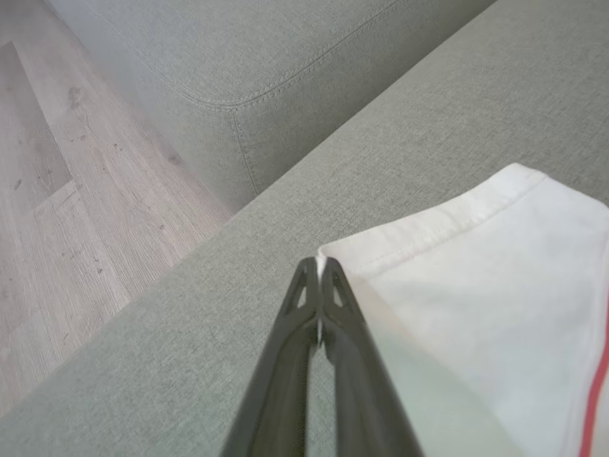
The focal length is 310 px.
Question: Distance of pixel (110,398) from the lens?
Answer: Approximately 169mm.

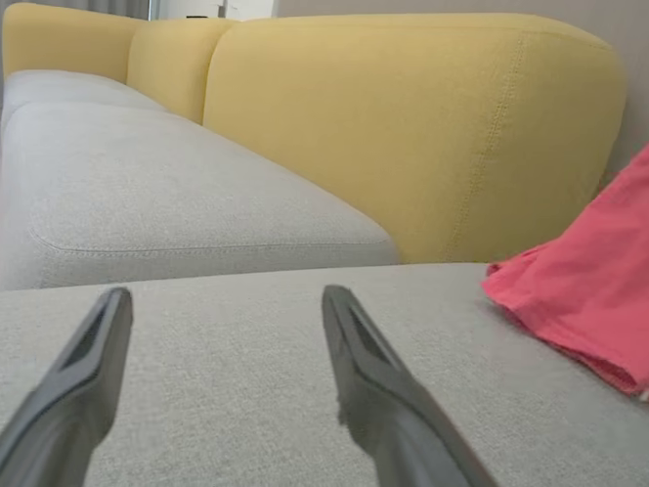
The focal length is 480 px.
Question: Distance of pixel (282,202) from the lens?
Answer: Approximately 731mm.

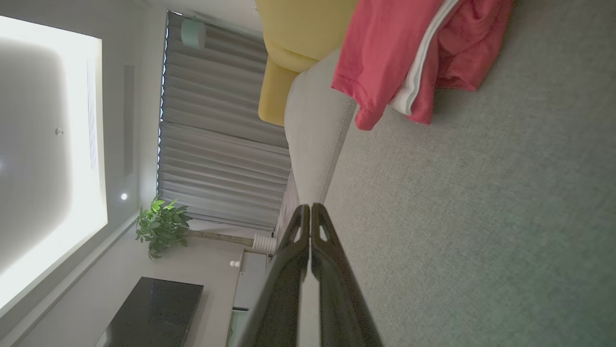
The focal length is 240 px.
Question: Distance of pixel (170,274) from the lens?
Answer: Approximately 2930mm.

